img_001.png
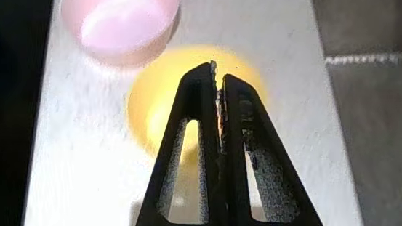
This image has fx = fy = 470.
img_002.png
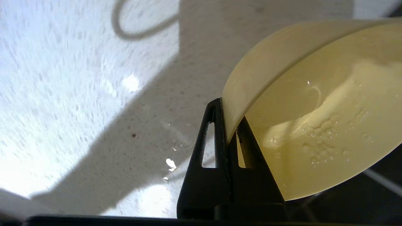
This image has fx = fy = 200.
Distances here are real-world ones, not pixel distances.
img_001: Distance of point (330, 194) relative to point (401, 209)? Around 25.8 cm.
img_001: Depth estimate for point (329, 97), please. Point (329, 97) sits about 45.4 cm away.
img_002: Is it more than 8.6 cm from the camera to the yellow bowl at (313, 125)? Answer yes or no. yes
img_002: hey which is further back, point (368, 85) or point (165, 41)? Point (165, 41), by depth.
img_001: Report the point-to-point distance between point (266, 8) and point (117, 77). Approximately 17.1 cm.
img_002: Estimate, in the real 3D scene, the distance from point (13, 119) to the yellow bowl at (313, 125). Around 28.8 cm, point to point.
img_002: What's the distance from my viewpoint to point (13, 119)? 20.9 cm or so.
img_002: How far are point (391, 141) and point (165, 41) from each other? Just about 19.1 cm.
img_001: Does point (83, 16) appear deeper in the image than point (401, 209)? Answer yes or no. no
